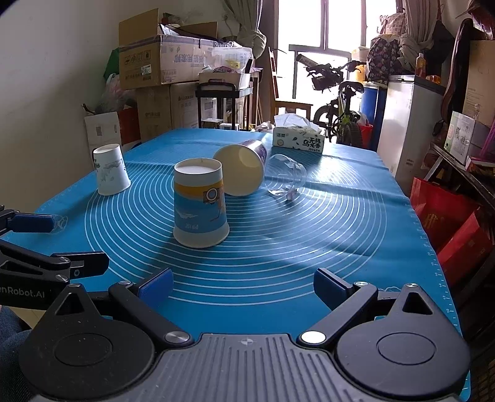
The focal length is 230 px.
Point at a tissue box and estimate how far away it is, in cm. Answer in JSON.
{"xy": [299, 140], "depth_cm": 55.7}
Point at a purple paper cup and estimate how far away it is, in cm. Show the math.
Pixel: (243, 167)
Opposite edges: (236, 144), (253, 192)
Apparent size = √((253 - 236)² + (192 - 144)²) = 51 px
Real size ≈ 7.8 cm
Depth = focal length × real size / apparent size = 230 × 7.8 / 51 = 35.2 cm
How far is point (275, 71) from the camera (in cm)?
186.6
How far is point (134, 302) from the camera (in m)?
0.077
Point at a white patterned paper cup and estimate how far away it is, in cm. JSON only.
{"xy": [110, 171], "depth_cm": 35.0}
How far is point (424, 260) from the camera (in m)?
0.244
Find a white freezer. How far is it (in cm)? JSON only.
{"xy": [408, 124], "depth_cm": 106.0}
